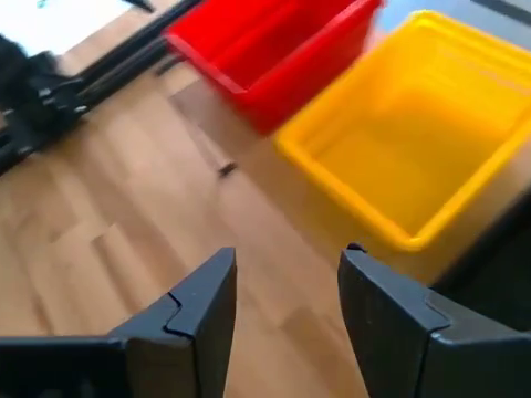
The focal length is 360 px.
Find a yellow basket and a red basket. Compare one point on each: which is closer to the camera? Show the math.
Yellow basket: pixel (407, 134), depth ≈ 28.3 cm
Red basket: pixel (269, 48), depth ≈ 37.0 cm
Depths: 28.3 < 37.0
Closer: yellow basket
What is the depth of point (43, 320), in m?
0.454
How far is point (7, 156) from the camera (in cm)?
57.6
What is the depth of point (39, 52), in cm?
71.5
